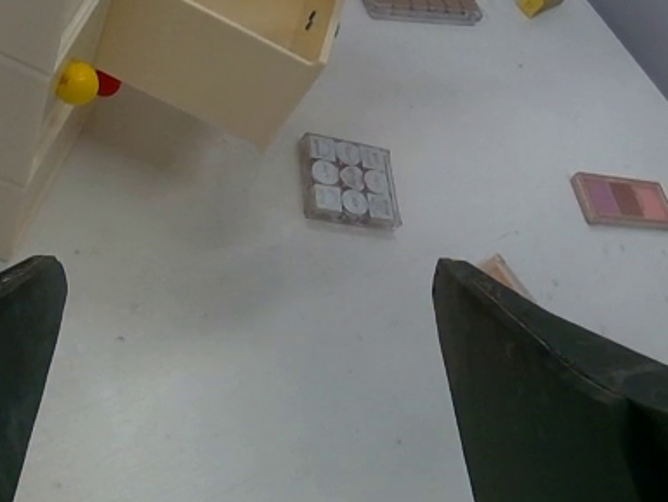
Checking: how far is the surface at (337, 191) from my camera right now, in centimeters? 47 cm.
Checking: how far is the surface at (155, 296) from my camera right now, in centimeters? 39 cm.
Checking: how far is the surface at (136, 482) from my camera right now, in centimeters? 34 cm.
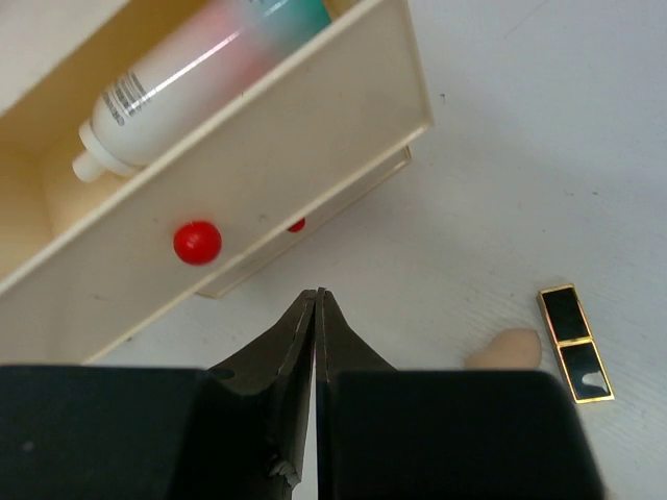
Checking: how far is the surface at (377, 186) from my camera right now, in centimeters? 37 cm.
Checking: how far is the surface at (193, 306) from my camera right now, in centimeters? 41 cm.
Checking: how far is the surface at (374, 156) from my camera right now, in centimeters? 18 cm.
